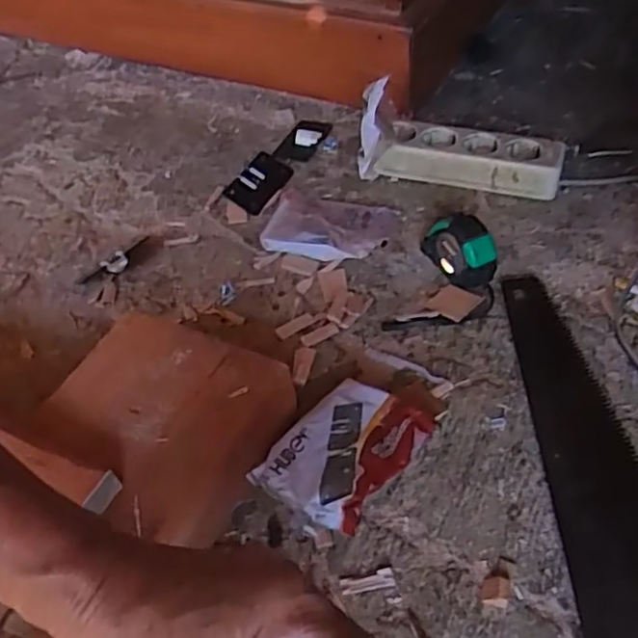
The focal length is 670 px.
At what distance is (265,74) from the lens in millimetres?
927

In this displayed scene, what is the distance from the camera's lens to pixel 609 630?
423 millimetres

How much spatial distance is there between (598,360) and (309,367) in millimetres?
245

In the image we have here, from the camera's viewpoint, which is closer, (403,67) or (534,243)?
(534,243)

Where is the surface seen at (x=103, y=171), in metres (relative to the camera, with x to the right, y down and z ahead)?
(-0.258, -0.177, 0.808)

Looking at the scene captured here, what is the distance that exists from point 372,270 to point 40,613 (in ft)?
1.53

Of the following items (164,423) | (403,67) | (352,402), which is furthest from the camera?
(403,67)

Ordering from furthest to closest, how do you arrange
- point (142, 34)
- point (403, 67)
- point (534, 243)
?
1. point (142, 34)
2. point (403, 67)
3. point (534, 243)

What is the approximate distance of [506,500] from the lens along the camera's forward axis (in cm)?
49.0

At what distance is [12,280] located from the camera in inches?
27.47

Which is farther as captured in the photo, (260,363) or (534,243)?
(534,243)

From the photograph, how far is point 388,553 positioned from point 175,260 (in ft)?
1.22

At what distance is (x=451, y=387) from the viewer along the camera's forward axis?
557mm

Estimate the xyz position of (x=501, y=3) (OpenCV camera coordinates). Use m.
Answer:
(0.275, -0.476, 1.016)

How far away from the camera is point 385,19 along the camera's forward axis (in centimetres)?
77.2

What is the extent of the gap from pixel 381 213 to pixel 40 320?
0.36m

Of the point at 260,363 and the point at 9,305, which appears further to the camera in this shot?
the point at 9,305

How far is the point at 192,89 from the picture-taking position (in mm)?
922

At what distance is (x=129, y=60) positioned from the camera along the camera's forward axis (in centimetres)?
100.1

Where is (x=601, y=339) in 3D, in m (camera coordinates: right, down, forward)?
(0.246, 0.018, 0.587)

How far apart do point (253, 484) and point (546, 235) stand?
387 millimetres

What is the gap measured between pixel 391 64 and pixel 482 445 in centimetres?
48.4

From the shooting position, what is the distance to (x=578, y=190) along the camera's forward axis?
70.4 cm
